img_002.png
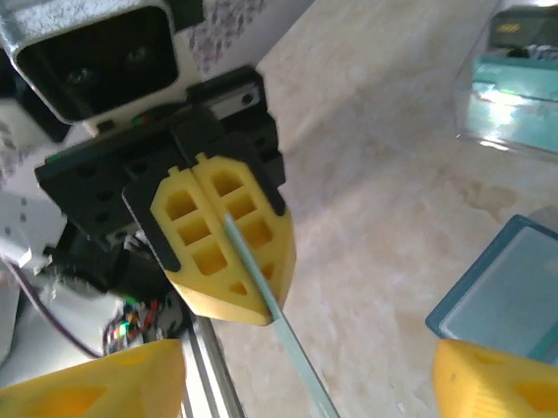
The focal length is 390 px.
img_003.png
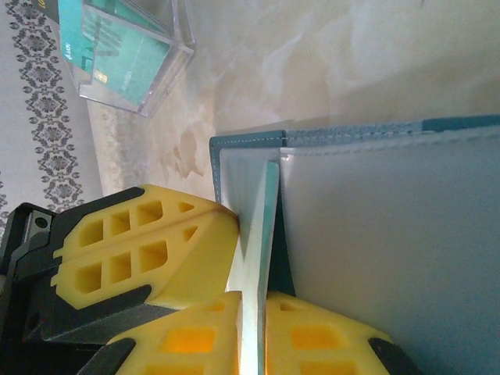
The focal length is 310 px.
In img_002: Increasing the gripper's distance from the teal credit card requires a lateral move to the left.
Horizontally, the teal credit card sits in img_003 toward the left.
